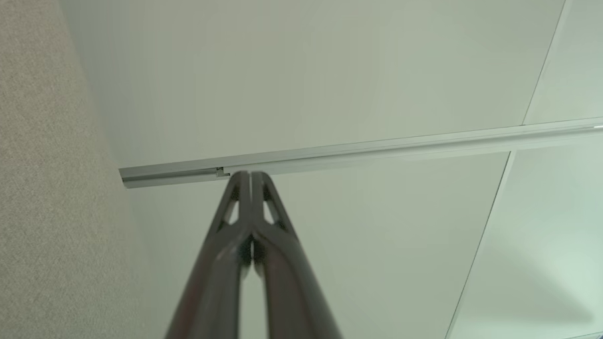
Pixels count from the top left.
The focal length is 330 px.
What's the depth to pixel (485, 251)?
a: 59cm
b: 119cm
b
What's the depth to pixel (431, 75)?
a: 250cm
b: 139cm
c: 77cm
c
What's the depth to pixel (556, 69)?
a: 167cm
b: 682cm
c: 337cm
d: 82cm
d
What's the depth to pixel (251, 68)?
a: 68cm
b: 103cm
a
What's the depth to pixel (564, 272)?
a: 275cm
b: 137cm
b
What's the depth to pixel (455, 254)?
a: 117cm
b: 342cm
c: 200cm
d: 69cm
a
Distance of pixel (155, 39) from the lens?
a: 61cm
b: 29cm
a
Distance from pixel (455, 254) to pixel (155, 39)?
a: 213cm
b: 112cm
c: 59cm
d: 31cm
b
